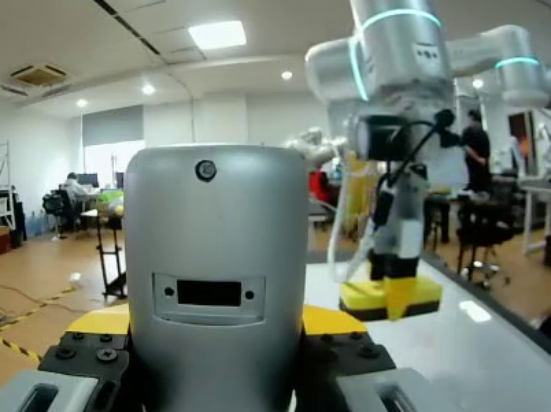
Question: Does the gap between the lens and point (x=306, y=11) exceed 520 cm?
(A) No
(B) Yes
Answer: A

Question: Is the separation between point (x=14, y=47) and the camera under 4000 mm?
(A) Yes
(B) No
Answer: A

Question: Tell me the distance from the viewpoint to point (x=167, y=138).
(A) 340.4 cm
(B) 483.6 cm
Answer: B

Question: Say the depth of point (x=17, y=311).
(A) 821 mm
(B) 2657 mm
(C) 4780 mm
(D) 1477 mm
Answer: D

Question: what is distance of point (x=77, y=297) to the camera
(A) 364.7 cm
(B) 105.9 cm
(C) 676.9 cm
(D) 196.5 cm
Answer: D

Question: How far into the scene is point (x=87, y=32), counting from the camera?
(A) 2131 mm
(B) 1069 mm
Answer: A

